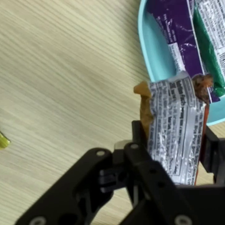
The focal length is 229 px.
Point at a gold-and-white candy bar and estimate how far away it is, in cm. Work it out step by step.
Pixel: (174, 131)
Edges: (141, 122), (202, 130)
Span in pixels = sqrt((202 - 141)^2 + (130 - 122)^2) = 62 px
True span ≈ 3.8 cm
Distance from the camera = focal length * true span / span in pixels = 229 * 3.8 / 62 = 14.0 cm
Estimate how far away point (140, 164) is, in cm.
10.2
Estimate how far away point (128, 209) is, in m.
0.34
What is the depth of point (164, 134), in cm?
14.0
